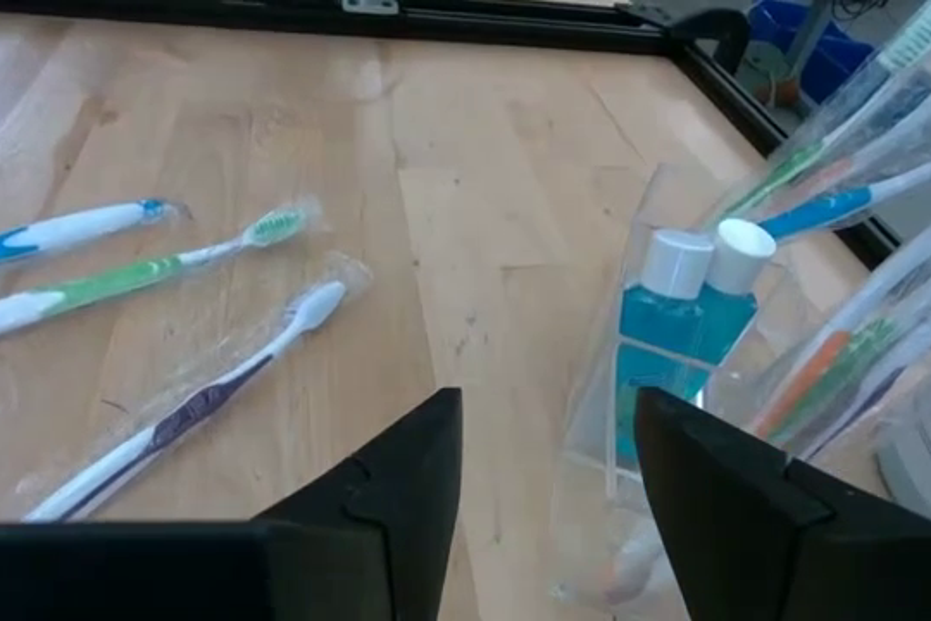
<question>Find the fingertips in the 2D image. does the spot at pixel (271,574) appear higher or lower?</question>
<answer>Lower</answer>
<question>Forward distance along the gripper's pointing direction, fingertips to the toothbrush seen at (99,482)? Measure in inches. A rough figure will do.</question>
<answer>Roughly 3 in</answer>
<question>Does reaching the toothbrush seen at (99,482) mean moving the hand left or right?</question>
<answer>Left</answer>
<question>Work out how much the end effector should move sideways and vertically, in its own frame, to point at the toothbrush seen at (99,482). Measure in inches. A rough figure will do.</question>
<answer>6 in to the left, 3 in down</answer>
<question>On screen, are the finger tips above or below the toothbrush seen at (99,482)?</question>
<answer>Above</answer>
